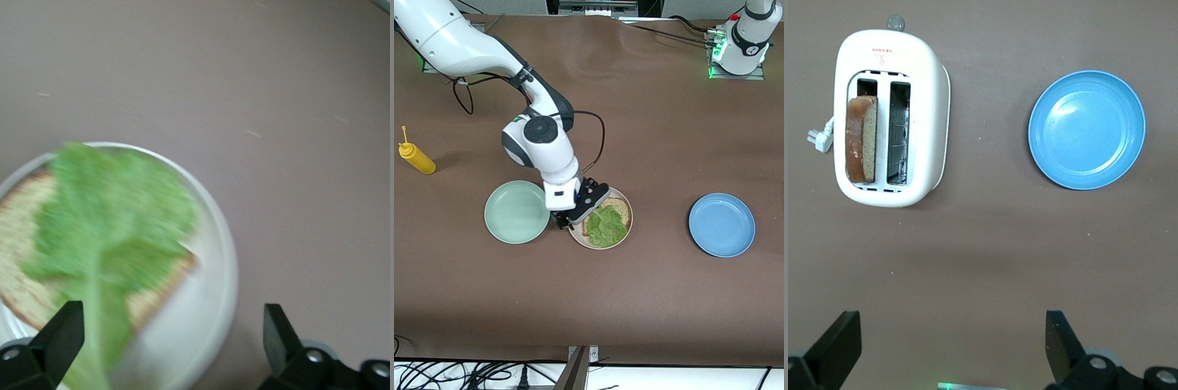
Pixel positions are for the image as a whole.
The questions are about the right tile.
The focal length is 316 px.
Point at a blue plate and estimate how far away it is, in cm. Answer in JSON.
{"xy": [1088, 130], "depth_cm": 54.4}
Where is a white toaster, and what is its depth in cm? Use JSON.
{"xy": [886, 122], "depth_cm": 39.8}
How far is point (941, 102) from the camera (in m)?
0.44
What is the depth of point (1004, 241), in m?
0.59
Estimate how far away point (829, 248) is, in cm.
59.8
